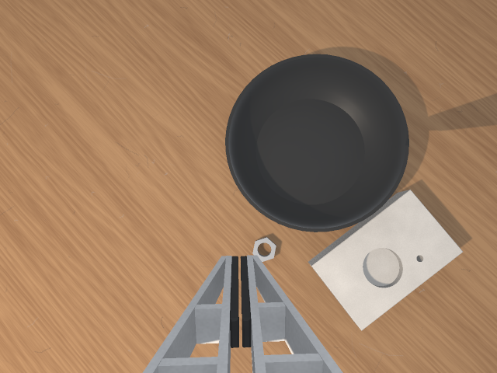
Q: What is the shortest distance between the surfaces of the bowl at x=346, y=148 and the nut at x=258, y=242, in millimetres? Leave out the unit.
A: 25
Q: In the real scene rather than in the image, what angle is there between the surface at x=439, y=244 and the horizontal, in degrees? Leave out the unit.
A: 0
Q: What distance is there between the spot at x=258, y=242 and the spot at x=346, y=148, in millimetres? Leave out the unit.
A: 116
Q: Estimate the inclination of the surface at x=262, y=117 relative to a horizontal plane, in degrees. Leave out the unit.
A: 39
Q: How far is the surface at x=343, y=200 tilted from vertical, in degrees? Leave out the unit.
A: 51
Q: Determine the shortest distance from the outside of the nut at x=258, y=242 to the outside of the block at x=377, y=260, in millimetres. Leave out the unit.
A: 31
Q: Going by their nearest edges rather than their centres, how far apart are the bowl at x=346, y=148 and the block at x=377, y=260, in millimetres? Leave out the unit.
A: 9
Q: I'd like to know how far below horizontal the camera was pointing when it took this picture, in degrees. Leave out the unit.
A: 83
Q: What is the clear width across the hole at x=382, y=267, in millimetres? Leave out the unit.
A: 32
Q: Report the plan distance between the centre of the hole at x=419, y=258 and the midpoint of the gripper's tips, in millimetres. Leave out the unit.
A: 131
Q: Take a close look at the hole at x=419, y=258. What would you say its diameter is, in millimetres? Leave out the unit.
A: 5
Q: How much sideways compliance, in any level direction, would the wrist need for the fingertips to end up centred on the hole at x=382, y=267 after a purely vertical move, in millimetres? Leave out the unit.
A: 103
